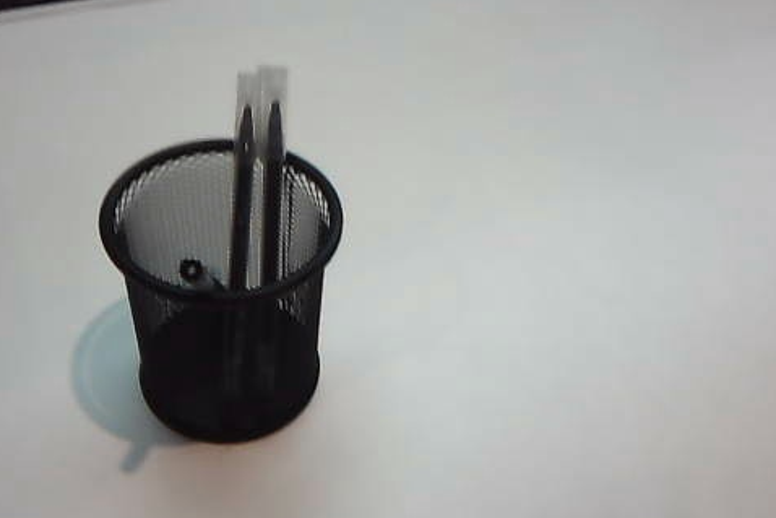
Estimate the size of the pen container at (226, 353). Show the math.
Actual span: about 12.5 cm
Opposite edges: (187, 434), (232, 143)
Span in pixels = sqrt((232 - 187)^2 + (434 - 143)^2) = 294 px
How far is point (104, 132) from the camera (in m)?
0.47
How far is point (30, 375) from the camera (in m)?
0.34
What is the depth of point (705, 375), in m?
0.37
